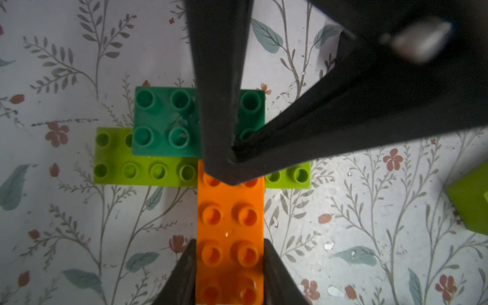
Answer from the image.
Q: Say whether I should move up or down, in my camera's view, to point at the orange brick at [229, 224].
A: up
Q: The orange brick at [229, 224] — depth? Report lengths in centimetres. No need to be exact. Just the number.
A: 8
